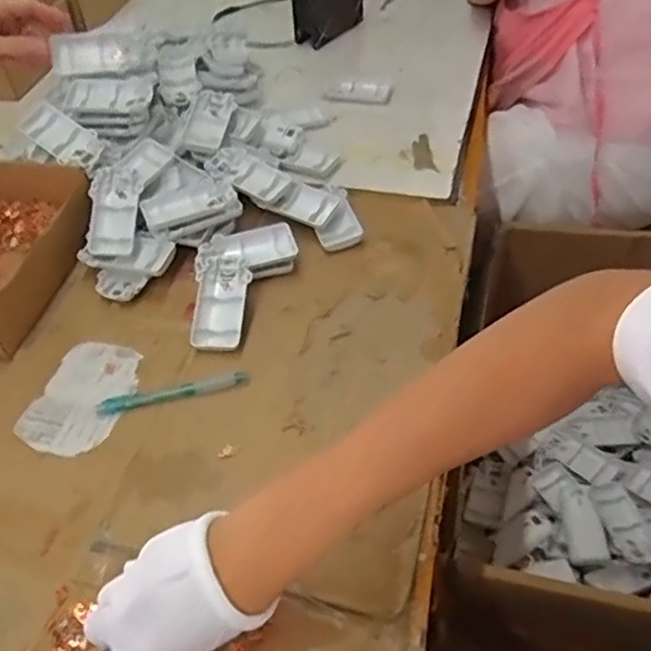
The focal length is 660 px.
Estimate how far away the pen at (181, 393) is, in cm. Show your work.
Edges: (95, 409), (249, 377)
Actual size parallel to the image plane ≈ 13.6 cm
Size in pixels = sqrt((249 - 95)^2 + (409 - 377)^2) = 157 px
Distance from the camera = focal length * actual size / size in pixels = 660 * 13.6 / 157 = 57.2 cm
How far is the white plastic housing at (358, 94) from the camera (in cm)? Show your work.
Edges: (327, 90), (392, 94)
Actual size parallel to the image plane ≈ 8.9 cm
Size in pixels = sqrt((392 - 327)^2 + (94 - 90)^2) = 65 px
Distance from the camera = focal length * actual size / size in pixels = 660 * 8.9 / 65 = 90.4 cm
